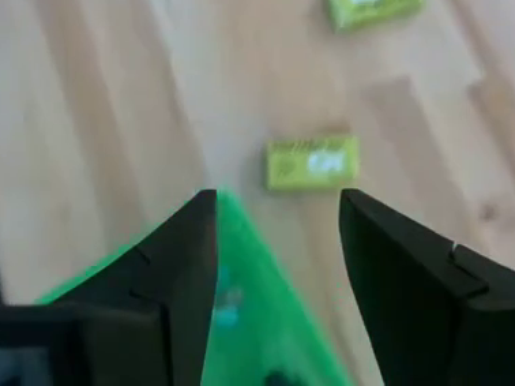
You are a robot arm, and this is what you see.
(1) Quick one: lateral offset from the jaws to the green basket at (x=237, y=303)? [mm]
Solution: 17mm to the left.
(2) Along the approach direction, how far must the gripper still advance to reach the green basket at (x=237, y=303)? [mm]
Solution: 111mm.
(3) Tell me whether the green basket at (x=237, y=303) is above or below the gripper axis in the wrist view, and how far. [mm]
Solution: 122mm down.
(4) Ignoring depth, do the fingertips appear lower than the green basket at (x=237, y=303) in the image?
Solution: No.
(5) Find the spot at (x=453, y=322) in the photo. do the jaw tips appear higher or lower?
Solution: Higher.
